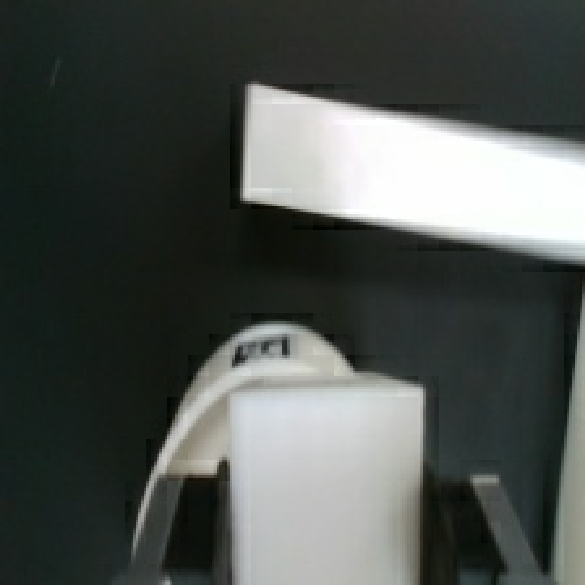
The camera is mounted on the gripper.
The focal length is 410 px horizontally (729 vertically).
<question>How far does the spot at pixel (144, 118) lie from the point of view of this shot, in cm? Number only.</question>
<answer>15.3</answer>
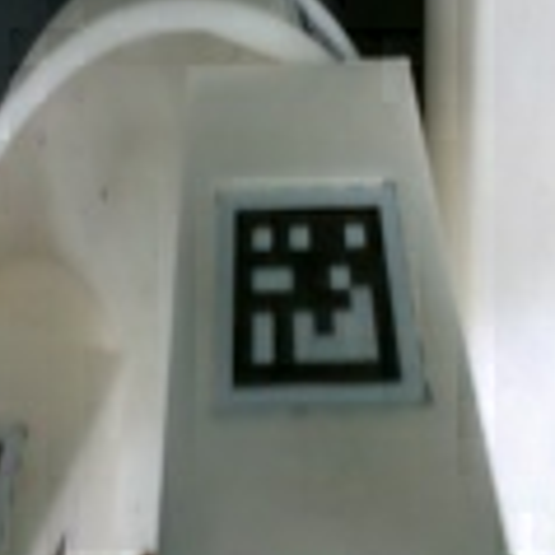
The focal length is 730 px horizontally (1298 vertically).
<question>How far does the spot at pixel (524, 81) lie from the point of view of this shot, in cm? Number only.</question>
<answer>12.5</answer>
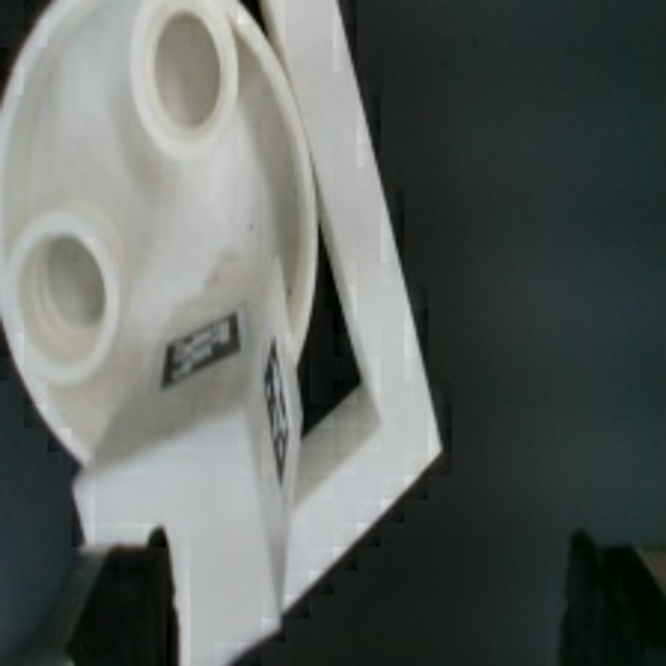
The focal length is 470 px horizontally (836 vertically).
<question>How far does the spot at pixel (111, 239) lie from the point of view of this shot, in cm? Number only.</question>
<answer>16.4</answer>
